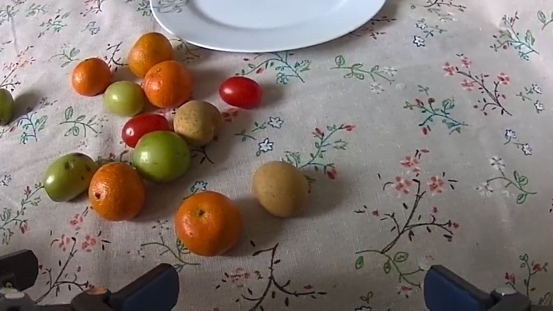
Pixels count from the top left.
<question>Swinging the camera to the left, is the floral cloth at (493, 130) lost from view later or earlier than the middle of the current shot?</question>
<answer>Earlier.</answer>
<question>Would a small pan to the right move the floral cloth at (493, 130) closer to the edge of the picture?</question>
<answer>No.</answer>
